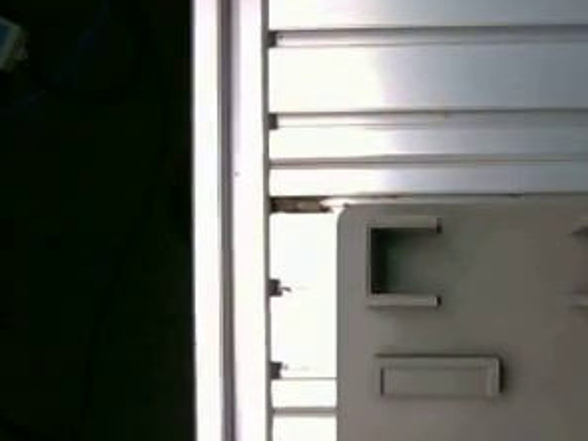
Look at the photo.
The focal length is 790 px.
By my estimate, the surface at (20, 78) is 1.3 m from the camera.
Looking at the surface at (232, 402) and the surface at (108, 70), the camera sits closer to the surface at (232, 402).
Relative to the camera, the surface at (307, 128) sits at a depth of 0.4 m.
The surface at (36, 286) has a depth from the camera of 1.3 m.
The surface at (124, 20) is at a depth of 1.3 m.
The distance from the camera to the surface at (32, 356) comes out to 1.3 m.
